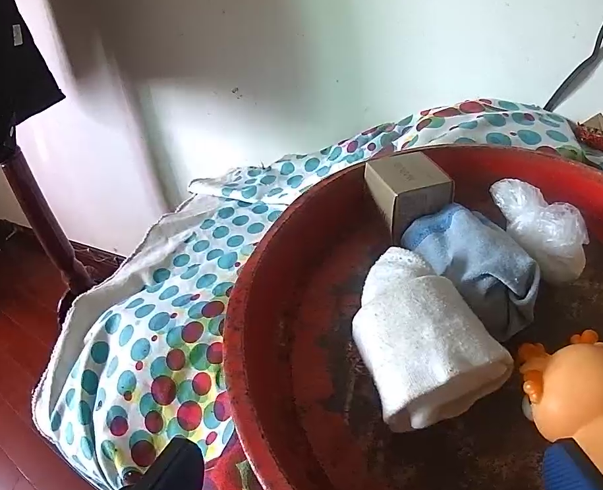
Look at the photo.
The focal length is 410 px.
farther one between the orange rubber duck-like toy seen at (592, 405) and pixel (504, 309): pixel (504, 309)
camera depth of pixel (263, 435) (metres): 0.135
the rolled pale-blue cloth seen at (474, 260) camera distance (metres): 0.179
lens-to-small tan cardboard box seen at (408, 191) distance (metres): 0.236
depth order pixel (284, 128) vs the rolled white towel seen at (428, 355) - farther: pixel (284, 128)
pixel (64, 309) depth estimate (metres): 0.914
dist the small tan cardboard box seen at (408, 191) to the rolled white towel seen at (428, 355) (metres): 0.119
